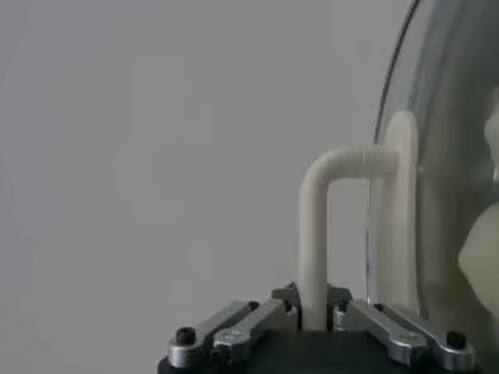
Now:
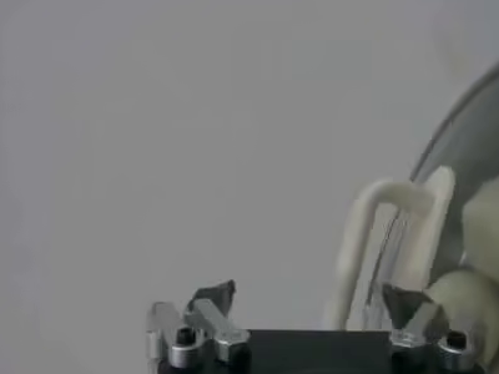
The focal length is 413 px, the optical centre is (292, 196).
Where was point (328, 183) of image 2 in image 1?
[312, 145]
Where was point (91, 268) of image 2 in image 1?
[97, 329]
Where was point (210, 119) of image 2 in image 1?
[158, 122]
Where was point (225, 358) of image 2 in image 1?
on the gripper
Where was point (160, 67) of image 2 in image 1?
[81, 87]
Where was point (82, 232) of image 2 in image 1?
[72, 295]
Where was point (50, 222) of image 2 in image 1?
[34, 297]
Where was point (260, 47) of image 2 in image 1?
[181, 22]
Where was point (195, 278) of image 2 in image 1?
[208, 299]
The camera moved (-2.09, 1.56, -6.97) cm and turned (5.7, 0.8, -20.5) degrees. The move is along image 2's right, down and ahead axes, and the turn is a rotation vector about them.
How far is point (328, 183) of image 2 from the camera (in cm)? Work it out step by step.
Same point in image 1: (312, 145)
Lens distortion: small
With the camera's turn undone = (312, 145) rotated by (-5.7, -0.8, 20.5) degrees = (315, 195)
Parallax in x = 315 - 328 = -13 px
Pixels from centre = 315 - 292 = 23 px
Depth = (focal length * move right - pixels from centre * move ahead) / parallax = (413 * (-2.09) - 23 * (-6.97)) / (-13) = (-863.17 - (-160.31)) / (-13) = -702.86 / (-13) = 54.1 cm
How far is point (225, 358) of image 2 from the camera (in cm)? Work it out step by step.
Same point in image 1: it moves with the camera, so can't triangulate
Depth by eye ≈ 15.0 cm
